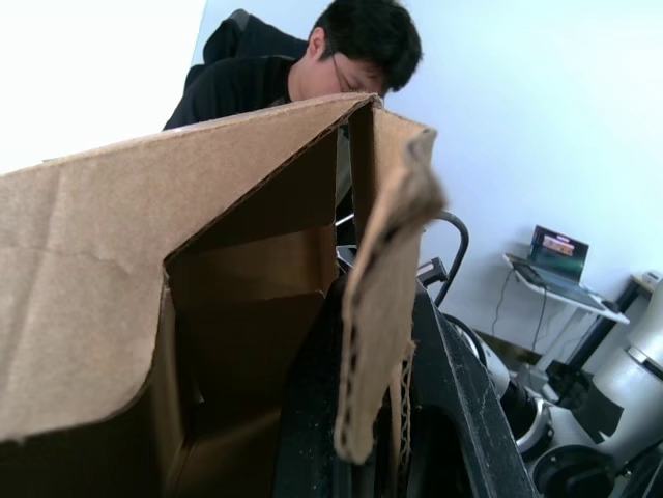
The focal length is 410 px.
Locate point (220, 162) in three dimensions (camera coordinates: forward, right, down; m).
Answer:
(0.060, -0.016, -0.012)

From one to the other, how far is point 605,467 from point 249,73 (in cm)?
87.2

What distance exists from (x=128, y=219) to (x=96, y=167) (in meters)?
0.01

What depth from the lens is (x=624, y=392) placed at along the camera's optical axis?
33.3 centimetres

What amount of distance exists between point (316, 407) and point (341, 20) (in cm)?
88.9

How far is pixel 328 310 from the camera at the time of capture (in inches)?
2.84

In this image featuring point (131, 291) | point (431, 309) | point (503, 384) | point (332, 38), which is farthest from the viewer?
point (332, 38)

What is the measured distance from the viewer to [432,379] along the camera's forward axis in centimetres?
6.4

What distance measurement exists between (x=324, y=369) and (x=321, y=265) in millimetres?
68

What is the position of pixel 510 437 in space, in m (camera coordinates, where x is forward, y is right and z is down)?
(0.061, 0.027, 0.029)

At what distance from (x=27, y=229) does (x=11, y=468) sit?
0.04 metres

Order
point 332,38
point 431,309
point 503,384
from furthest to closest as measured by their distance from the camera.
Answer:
point 332,38 → point 503,384 → point 431,309

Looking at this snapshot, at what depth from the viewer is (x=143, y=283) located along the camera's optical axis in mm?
54

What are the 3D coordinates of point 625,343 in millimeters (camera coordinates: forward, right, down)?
(349, 255, 85)

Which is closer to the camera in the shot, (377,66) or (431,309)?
(431,309)

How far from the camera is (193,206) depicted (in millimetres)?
57

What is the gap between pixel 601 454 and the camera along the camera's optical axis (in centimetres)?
33.0

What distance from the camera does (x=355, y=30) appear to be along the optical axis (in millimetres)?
807

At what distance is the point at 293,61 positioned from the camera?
885 mm

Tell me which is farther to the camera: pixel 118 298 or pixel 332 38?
pixel 332 38

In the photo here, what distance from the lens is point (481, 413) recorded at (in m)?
0.06

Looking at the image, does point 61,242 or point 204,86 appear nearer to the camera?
point 61,242

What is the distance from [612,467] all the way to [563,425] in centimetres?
4.6
